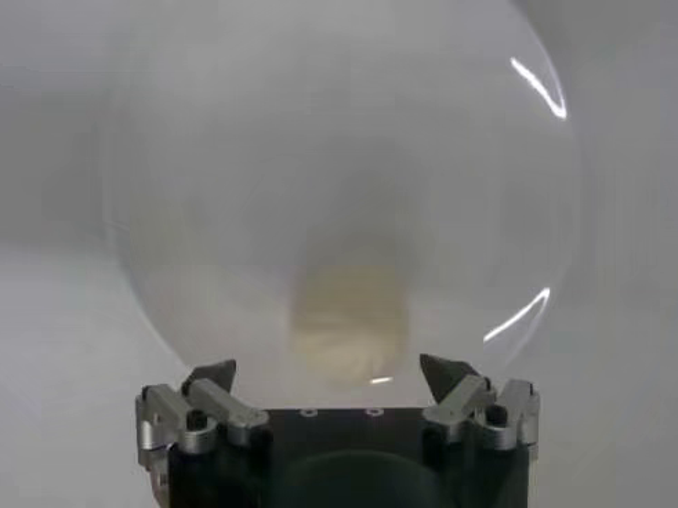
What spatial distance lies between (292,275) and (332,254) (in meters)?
0.031

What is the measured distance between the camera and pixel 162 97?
26.4 centimetres

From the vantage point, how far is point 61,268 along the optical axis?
0.880 feet

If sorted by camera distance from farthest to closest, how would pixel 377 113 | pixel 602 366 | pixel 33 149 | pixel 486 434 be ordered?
pixel 602 366, pixel 377 113, pixel 33 149, pixel 486 434

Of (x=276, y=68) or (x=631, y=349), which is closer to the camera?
(x=276, y=68)

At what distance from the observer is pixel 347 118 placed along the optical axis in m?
0.307

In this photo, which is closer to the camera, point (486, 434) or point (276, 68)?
point (486, 434)

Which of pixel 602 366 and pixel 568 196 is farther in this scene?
pixel 602 366

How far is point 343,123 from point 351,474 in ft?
0.761

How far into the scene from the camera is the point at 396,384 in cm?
30.8

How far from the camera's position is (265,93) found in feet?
0.954

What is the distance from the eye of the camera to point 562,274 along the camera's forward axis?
1.143 ft

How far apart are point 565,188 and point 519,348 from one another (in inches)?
4.78

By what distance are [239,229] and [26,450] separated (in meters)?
0.192

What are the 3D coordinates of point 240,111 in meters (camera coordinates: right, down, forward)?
(-0.063, -0.091, 0.287)

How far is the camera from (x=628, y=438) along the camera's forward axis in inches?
15.40

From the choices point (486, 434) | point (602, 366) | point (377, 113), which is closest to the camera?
point (486, 434)

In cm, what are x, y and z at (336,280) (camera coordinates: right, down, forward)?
(-0.3, 1.8, 31.2)

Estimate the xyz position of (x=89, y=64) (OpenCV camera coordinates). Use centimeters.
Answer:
(-15.2, -11.5, 26.7)

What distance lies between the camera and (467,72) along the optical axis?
1.050 ft

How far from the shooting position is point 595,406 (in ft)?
1.248

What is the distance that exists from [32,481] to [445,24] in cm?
39.8

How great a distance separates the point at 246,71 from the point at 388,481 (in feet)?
0.819
